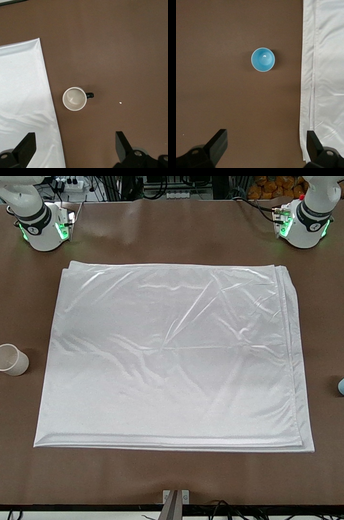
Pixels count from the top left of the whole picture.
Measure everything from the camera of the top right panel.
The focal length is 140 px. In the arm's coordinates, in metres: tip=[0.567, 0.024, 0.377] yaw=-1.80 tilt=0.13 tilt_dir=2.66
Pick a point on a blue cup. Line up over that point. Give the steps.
Blue cup: pixel (263, 59)
Going straight down, the gripper lands at: (276, 81)
Gap right in the image: about -0.047 m
Gap up in the image: about 0.083 m
Image right, in the arm's axes = (cos(yaw), sin(yaw)) = (cos(-1.80), sin(-1.80)) = (-0.227, -0.974)
Image up, in the arm's axes = (-sin(yaw), cos(yaw)) = (0.974, -0.227)
Move = gap right * image right + gap up * image up = -0.047 * (-0.227, -0.974) + 0.083 * (0.974, -0.227) = (0.092, 0.027) m
Target = tip + move = (0.567, 0.024) + (0.092, 0.027) = (0.659, 0.051) m
Length of the move = sqrt(0.092^2 + 0.027^2) = 0.096 m
Already lined up (within 0.02 m)? 0.096 >= 0.02, so no
